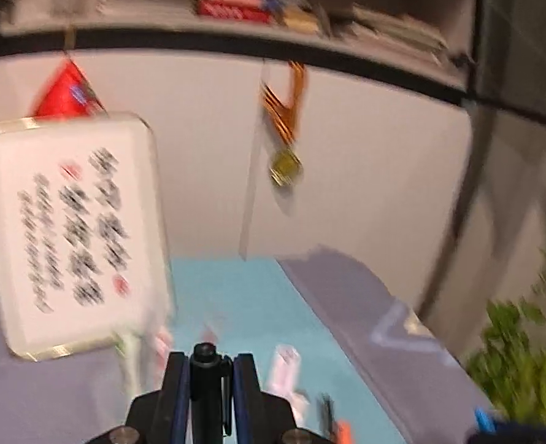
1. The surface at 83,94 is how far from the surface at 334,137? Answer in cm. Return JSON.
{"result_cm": 47.4}
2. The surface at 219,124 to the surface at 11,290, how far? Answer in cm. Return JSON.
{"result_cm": 47.0}
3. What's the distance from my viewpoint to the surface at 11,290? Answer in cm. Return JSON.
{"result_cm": 30.0}
